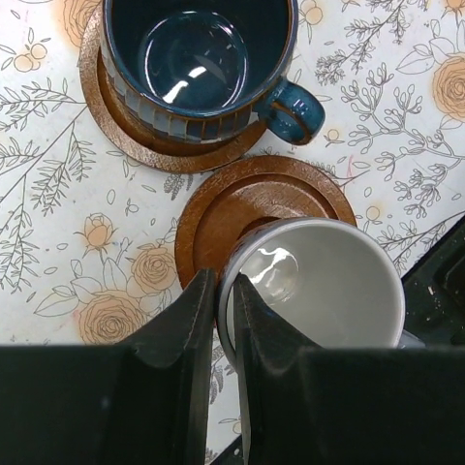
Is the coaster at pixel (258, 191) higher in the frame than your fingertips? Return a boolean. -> true
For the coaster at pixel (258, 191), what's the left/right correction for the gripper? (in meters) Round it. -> right: 0.02m
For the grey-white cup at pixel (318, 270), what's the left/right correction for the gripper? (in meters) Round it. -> right: 0.04m
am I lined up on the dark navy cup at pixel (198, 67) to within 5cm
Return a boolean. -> true
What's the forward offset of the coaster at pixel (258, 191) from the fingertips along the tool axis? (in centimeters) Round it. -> 8cm
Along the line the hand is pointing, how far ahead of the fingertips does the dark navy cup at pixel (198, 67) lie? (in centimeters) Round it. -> 12cm
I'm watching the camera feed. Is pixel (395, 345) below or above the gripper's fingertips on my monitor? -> below
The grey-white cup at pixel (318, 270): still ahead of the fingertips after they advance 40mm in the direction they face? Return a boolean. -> false
